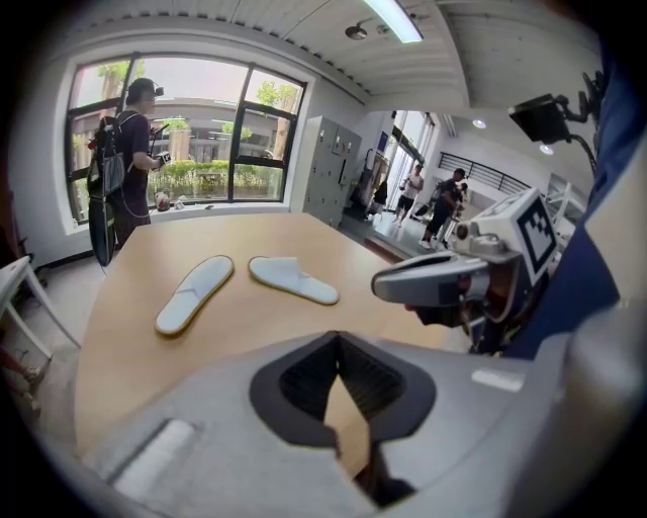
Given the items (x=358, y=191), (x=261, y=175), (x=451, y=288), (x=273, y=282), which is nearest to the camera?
(x=451, y=288)

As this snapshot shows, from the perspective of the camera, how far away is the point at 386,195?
3570 millimetres

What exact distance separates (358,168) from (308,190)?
1501 mm

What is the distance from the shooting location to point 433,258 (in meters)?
0.158

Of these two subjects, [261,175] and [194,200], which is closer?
[194,200]

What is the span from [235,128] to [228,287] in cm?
241.7

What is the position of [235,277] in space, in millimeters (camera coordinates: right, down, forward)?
(-247, 58, 362)

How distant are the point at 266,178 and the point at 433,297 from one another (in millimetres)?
2794

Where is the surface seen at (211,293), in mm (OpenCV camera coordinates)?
(-266, 87, 291)

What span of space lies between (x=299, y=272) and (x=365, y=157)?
134.07 inches

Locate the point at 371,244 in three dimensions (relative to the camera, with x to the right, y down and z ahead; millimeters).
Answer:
(731, -193, 2548)

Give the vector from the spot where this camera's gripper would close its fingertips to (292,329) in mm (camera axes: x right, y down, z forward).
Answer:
(-80, 95, 173)

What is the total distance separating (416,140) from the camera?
4159 mm

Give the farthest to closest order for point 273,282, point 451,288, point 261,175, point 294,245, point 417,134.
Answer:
point 417,134
point 261,175
point 294,245
point 273,282
point 451,288

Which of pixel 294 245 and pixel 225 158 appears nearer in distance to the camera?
pixel 294 245

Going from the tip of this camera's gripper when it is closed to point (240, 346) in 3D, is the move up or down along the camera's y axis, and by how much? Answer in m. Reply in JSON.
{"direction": "down", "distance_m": 0.107}

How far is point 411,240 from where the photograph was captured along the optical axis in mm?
3005

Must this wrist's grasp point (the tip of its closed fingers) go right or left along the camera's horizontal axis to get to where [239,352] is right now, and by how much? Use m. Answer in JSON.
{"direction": "left", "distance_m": 0.161}

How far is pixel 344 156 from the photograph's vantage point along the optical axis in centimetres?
213.1

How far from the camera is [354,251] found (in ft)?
2.199

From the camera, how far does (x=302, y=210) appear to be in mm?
2197

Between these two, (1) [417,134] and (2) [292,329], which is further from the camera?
(1) [417,134]

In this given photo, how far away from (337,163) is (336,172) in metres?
0.141

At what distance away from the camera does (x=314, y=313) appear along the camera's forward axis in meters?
0.333

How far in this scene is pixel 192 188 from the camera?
1.639m

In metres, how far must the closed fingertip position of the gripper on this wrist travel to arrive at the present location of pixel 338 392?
0.187

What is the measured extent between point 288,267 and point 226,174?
237.6 centimetres
